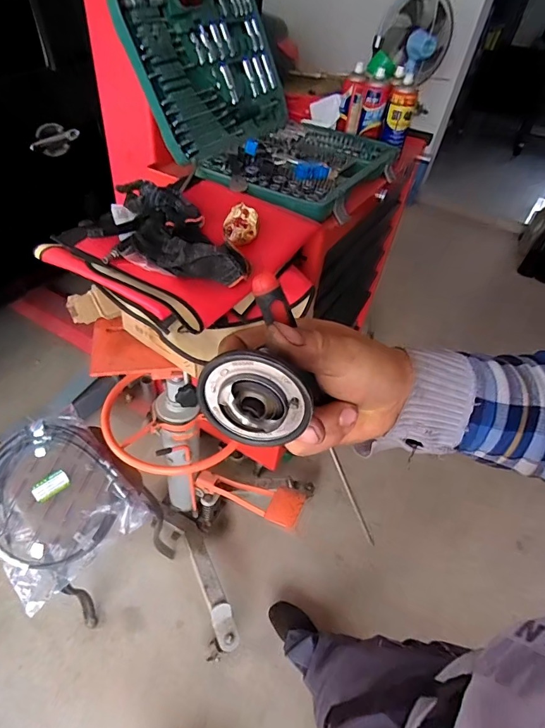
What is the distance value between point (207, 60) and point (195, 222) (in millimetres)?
514

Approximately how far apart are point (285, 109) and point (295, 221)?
557 mm

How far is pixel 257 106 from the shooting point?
3.697 feet

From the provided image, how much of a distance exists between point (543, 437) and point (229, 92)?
105.1 cm

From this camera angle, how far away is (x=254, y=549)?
50.74 inches

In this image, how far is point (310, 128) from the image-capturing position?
1184 mm

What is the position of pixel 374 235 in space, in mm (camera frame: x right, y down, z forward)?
(308, -387, 1323)

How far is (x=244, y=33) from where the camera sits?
1084mm

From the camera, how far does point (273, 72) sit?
3.825 ft

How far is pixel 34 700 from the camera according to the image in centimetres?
99.2

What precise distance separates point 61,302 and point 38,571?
166.9 cm

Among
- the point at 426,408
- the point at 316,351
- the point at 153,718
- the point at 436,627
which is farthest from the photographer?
the point at 436,627

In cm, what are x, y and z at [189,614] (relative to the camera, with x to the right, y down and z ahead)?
(-25.2, 76.0, 118.4)

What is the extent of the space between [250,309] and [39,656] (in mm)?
1159

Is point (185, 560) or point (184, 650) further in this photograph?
point (185, 560)

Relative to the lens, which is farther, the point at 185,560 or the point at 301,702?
the point at 185,560

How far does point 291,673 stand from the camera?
1113 mm

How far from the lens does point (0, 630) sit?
108.2 cm

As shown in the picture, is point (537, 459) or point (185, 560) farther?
point (185, 560)

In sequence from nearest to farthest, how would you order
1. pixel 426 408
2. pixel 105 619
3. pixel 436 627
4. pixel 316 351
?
pixel 316 351 → pixel 426 408 → pixel 105 619 → pixel 436 627

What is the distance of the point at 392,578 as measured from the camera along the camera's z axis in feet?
4.512

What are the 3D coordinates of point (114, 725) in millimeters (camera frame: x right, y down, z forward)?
(-421, 959, 1002)

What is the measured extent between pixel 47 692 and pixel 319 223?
53.48 inches
